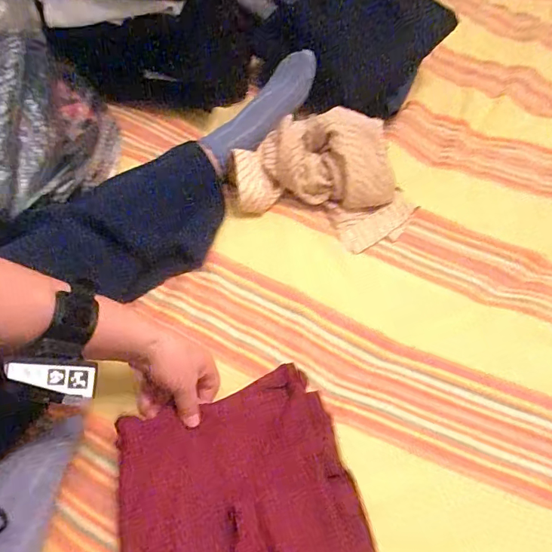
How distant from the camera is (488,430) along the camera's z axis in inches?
19.99

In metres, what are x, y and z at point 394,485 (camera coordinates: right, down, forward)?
(0.124, 0.219, 0.472)

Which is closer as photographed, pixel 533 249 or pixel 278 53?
pixel 533 249

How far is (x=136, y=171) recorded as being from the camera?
23.33 inches

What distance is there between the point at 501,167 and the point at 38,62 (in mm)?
693

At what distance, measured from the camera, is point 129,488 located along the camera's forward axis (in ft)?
1.37

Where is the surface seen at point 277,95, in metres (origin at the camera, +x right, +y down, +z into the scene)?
(0.003, -0.272, 0.679)

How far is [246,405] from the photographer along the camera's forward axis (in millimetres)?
483

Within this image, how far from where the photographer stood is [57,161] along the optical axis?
1.780ft

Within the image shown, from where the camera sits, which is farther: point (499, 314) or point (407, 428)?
point (499, 314)

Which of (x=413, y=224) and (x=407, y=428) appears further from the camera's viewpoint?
(x=413, y=224)

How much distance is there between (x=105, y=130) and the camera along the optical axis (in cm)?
63.6

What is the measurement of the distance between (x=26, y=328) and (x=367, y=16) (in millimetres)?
679

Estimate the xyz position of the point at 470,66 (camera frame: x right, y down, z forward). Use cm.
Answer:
(36.5, -39.4, 84.9)

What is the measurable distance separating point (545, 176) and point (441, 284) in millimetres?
304

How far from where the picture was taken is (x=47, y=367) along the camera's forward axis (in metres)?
0.35

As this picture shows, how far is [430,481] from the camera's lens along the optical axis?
1.564 ft

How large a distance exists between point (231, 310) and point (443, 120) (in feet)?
1.69

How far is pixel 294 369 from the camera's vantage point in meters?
0.50

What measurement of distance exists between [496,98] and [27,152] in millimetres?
782

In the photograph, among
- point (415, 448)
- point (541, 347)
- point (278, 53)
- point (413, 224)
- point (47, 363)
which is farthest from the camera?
point (278, 53)

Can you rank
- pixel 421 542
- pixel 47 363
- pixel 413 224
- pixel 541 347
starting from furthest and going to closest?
pixel 413 224 > pixel 541 347 > pixel 421 542 > pixel 47 363

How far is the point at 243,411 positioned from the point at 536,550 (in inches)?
12.76
